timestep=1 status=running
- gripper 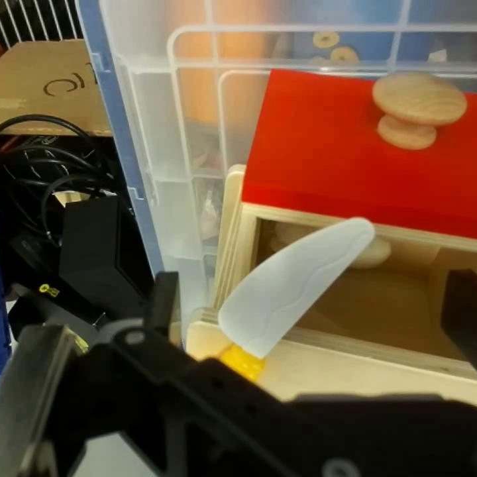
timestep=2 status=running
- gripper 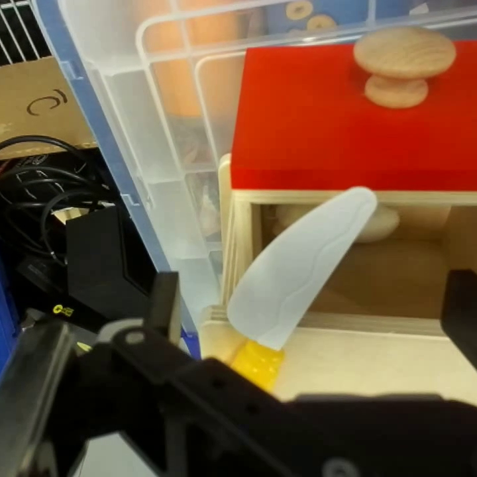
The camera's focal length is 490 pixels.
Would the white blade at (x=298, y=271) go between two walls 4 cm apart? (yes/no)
yes

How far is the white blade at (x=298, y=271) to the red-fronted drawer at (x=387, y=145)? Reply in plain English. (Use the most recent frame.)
They're about 4.9 cm apart.

